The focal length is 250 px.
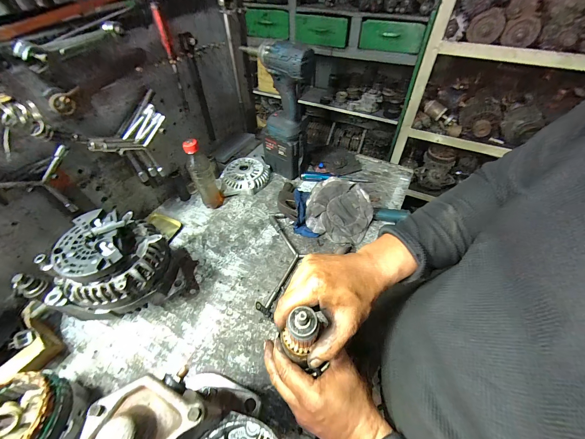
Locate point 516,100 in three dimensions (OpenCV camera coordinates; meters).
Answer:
(0.914, -0.486, 1.004)

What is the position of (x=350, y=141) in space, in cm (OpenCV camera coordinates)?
(37.2, -49.9, 157.8)

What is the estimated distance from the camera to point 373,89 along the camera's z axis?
52.63 inches

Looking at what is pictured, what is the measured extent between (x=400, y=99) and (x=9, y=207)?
1.487m

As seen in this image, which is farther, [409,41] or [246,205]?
[409,41]

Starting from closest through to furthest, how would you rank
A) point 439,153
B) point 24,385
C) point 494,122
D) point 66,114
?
point 24,385, point 66,114, point 494,122, point 439,153

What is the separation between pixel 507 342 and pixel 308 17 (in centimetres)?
141.7

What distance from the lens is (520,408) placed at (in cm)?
17.7

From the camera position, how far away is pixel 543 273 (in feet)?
0.614

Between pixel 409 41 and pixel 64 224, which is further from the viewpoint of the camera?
pixel 409 41

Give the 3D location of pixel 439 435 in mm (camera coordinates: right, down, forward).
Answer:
(127, 187, 213)

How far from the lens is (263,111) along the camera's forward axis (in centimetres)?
171.2

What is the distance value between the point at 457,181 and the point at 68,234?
1495 mm

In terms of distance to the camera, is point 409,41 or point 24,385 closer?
point 24,385

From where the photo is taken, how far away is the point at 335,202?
0.592m

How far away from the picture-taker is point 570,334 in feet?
0.535

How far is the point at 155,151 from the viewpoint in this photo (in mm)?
608

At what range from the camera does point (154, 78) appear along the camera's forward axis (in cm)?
53.0

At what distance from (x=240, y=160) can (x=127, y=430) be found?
664 mm

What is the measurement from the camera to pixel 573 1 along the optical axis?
735 mm

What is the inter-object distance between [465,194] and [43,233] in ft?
2.362

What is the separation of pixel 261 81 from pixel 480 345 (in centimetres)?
166.6

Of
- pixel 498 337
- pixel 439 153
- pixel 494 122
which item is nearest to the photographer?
pixel 498 337
